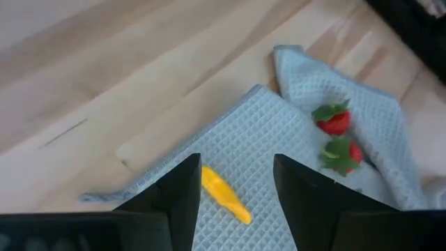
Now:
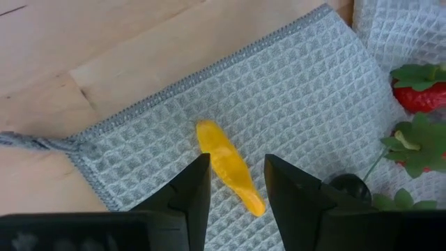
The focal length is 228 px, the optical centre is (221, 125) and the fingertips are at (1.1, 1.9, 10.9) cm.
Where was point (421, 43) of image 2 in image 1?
[324, 92]
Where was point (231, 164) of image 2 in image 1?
[222, 188]
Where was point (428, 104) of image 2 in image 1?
[337, 128]
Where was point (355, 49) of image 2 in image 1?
[282, 105]
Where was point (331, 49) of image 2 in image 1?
[267, 108]
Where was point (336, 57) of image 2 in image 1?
[272, 111]
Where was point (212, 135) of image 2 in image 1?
[207, 174]
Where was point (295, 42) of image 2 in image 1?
[245, 108]
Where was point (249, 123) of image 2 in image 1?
[229, 162]
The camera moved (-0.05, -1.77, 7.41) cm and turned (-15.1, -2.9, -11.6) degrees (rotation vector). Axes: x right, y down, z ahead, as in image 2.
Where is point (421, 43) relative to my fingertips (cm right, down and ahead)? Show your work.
Same point in image 1: (324, 92)
Lens distortion: small
Without the rotation = (324, 92) rotated by (15.1, 2.9, 11.6) degrees = (357, 51)
Shift in x = 357 - 421 = -64 px
Pixels from centre = 357 - 221 = 136 px
Depth = (focal length * move right - pixels from centre * move ahead) / shift = (228 * (-0.05) - 136 * 7.41) / (-64) = (-11.4 - 1007.76) / (-64) = -1019.16 / (-64) = 15.9 cm
Right of the camera ≈ 14.2 cm
Down from the camera ≈ -5.8 cm
From the fingertips = (right, down, depth) - fingertips = (14.2, -5.8, 15.9) - (1.1, 1.9, 10.9) = (13.1, -7.7, 5.0) cm
If I closed now, would that point be between the fingertips? no
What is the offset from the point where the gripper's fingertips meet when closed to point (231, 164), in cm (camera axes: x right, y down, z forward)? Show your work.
Same point in image 1: (222, 188)
Lens distortion: small
Without the rotation = (222, 188) rotated by (15.1, 2.9, 11.6) degrees = (227, 127)
Shift in y = 127 - 164 = -37 px
Pixels from centre = 127 - 125 = 2 px
Depth = (focal length * move down - pixels from centre * move ahead) / shift = (228 * (-1.77) - 2 * 7.41) / (-37) = (-403.56 - 14.82) / (-37) = -418.38 / (-37) = 11.3 cm
Right of the camera = (x - centre x) * depth / focal length = (231 - 221) * 11.3 / 228 = 0.5 cm
Down from the camera = (y - centre y) * depth / focal length = (164 - 125) * 11.3 / 228 = 1.9 cm
From the fingertips = (right, down, depth) - fingertips = (0.5, 1.9, 11.3) - (1.1, 1.9, 10.9) = (-0.6, 0.0, 0.4) cm
If I closed now, would that point be between the fingertips? yes
